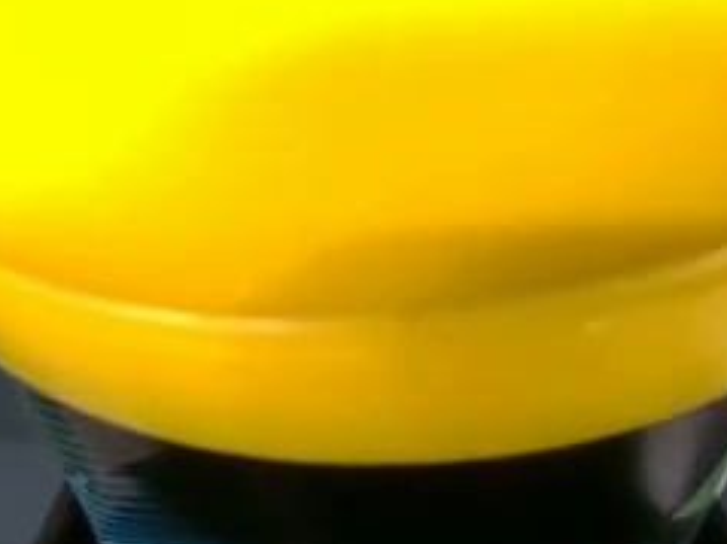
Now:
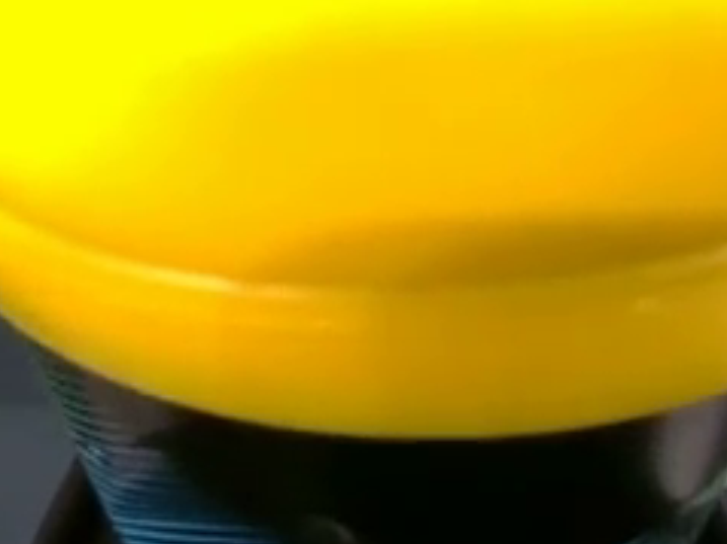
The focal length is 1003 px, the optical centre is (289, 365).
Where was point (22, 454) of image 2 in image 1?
[1, 493]
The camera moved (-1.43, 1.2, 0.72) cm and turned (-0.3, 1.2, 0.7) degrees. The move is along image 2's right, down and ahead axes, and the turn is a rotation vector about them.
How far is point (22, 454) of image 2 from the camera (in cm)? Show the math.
Match in image 1: (1, 493)
Lens distortion: small
Corrected for the turn = (1, 493) rotated by (0.3, -1.2, -0.7) degrees = (-20, 492)
Disparity in x = -20 − 22 = -42 px
Pixels from centre = -20 − 289 = -309 px
Depth = (focal length × move right − pixels from centre × move ahead) ÷ disparity = (1003 × (-1.43) − (-309) × 0.72) ÷ (-42) = (-1434.29 − (-222.48)) ÷ (-42) = -1211.81 ÷ (-42) = 28.9 cm
